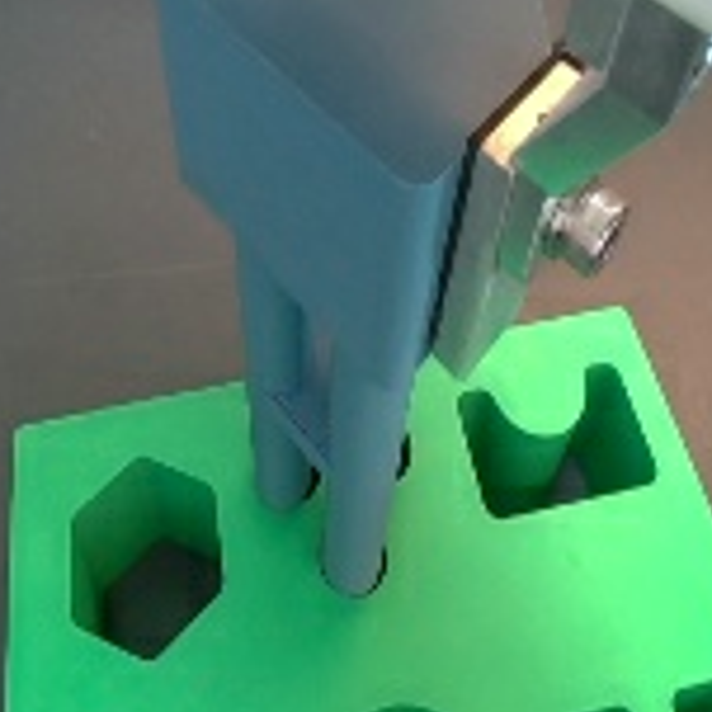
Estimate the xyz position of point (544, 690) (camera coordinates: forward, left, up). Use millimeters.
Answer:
(226, -55, -75)

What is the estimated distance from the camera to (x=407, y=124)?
12.3 centimetres

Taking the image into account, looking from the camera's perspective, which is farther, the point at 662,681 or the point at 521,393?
the point at 521,393

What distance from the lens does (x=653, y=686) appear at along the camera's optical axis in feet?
0.751

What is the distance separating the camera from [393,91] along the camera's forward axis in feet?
0.409

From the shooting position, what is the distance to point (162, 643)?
10.55 inches

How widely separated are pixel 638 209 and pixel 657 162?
0.100ft

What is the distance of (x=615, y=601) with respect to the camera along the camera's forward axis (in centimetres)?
24.0

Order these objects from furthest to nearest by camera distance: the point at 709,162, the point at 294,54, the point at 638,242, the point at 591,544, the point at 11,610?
the point at 709,162 → the point at 638,242 → the point at 591,544 → the point at 11,610 → the point at 294,54

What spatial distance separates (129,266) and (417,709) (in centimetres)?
21.2

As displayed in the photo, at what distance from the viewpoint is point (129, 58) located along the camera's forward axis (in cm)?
41.7

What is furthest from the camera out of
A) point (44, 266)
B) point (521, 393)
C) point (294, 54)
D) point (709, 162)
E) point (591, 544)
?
point (709, 162)

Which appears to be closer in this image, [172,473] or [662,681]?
[662,681]

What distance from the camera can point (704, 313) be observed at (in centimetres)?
35.9

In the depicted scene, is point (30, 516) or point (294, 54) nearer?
point (294, 54)

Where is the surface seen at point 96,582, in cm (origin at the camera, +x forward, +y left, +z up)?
(26.2, 9.5, -6.2)

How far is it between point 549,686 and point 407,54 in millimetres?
158

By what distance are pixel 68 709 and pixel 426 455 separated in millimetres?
130

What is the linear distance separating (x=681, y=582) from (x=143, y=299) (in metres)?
0.237

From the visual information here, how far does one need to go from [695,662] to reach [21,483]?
0.719 feet

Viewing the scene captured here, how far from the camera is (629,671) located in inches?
9.06

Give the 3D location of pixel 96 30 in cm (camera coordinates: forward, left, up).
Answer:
(42.6, 15.5, 14.6)

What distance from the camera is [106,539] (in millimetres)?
259
